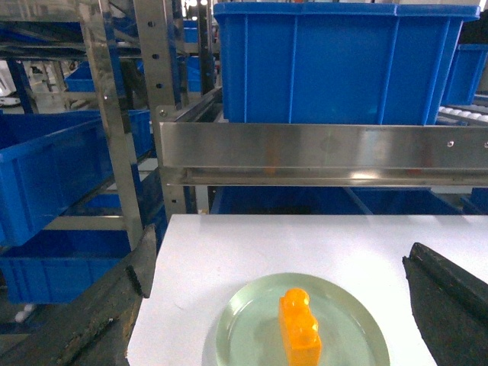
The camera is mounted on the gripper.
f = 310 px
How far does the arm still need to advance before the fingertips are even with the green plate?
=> around 149 mm
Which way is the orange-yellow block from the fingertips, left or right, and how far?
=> right 41 mm
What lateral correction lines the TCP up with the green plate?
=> left 9 mm
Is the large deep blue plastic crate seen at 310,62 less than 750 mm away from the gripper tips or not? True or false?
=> true
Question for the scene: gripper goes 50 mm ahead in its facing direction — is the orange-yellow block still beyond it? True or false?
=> true
